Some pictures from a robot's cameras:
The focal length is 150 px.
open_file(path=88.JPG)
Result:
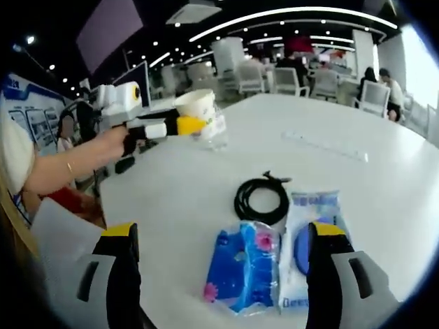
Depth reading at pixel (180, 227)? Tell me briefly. Close to 26.3 centimeters.
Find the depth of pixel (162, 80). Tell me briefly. Roughly 443.2 centimeters from the viewpoint.
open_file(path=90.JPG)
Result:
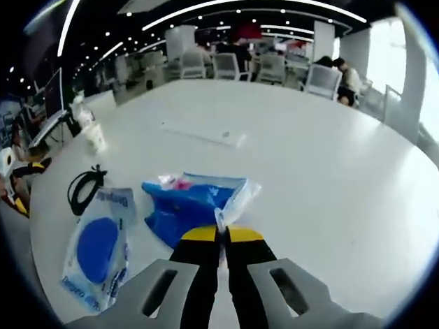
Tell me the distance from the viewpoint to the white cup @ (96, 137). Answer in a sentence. It's 28.9 centimeters away.
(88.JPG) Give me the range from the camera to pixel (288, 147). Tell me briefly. Maybe 39.7 centimeters.
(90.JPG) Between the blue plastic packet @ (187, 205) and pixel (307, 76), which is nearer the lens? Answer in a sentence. The blue plastic packet @ (187, 205) is closer.
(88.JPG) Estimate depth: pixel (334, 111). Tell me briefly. Maybe 56.1 centimeters.
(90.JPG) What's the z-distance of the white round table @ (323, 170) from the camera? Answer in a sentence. It's roughly 22.6 centimeters from the lens.
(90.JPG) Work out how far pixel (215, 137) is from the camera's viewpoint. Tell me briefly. Estimated at 32.3 centimeters.
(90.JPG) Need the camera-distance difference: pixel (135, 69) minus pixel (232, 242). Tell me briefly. 358.8 centimeters more distance.
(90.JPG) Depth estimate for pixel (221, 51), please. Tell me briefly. Somewhere near 181.5 centimeters.
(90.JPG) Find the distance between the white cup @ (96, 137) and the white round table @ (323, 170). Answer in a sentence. They're about 53.2 centimeters apart.
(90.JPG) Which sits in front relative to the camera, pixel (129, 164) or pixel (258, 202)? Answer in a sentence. It looks like pixel (258, 202) is nearer.
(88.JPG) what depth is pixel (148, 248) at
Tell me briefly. 22.8 centimeters, roughly.
